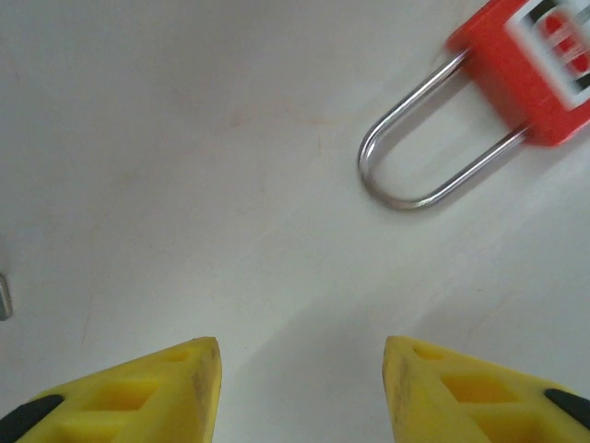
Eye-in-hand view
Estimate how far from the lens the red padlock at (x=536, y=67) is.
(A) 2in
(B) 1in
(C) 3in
(C) 3in

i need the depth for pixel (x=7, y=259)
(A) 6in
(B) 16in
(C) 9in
(A) 6in

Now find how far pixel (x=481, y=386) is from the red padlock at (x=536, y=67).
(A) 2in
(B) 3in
(B) 3in

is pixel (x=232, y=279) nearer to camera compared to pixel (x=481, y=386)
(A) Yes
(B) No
(B) No

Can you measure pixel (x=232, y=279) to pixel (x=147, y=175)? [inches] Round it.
2in

